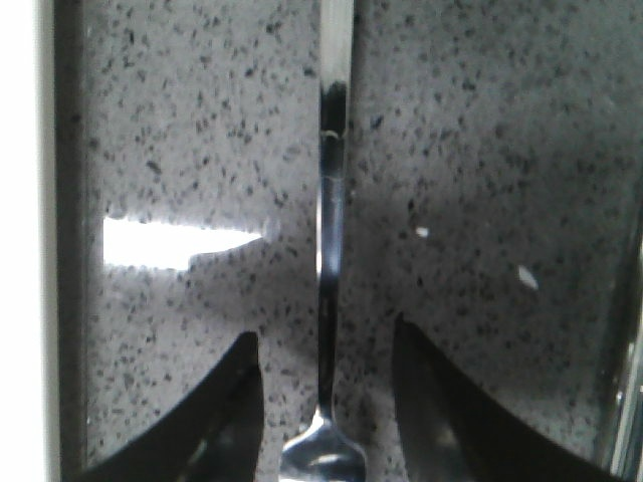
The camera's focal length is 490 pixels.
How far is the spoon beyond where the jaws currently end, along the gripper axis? 1.2 centimeters.
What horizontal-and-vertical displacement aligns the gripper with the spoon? Left 0.3 centimeters, then down 4.0 centimeters.
